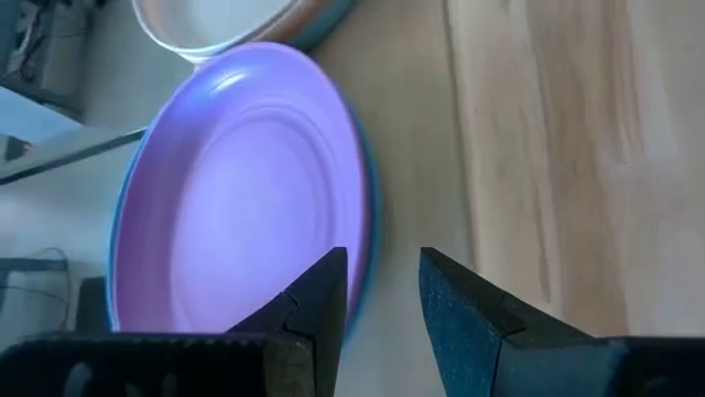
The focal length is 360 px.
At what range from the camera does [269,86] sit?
18.6 cm

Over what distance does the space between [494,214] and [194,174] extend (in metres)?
0.223

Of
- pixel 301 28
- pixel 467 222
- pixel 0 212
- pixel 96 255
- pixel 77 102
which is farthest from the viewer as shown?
pixel 0 212

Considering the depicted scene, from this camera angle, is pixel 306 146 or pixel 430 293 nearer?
pixel 430 293

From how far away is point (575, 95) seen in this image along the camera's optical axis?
0.273 meters

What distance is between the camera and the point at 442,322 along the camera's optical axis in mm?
85

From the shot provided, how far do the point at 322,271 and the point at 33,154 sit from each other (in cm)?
383.8

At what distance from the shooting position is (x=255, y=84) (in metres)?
0.191

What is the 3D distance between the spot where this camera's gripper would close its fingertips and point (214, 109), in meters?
0.151

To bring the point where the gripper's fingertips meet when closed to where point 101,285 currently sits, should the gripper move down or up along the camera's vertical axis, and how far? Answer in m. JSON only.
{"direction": "down", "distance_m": 0.467}

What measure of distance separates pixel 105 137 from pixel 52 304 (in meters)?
1.156

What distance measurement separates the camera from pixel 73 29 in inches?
113.16

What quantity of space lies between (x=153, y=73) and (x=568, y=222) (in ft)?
8.700

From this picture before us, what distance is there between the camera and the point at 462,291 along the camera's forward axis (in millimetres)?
76

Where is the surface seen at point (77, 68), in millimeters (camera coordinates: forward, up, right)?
(2887, 1085, -2270)

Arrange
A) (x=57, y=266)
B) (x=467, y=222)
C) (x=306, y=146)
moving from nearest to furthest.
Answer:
(x=306, y=146), (x=467, y=222), (x=57, y=266)

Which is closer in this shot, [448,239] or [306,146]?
[306,146]

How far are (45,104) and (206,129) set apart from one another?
321.4 centimetres

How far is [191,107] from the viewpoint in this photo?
205mm

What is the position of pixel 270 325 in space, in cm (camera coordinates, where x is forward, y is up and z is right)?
(6.0, -2.1, -1.4)

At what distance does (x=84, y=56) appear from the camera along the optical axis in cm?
288.8

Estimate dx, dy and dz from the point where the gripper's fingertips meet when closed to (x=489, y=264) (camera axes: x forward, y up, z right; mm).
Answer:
(173, -30, 97)

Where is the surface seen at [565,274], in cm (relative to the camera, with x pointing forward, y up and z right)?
(25.6, -5.2, 15.2)

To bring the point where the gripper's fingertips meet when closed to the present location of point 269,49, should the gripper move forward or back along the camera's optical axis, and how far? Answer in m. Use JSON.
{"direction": "forward", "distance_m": 0.065}

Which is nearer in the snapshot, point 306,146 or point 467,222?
point 306,146

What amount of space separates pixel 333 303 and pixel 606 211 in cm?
25.4

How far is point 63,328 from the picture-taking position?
2.260 metres
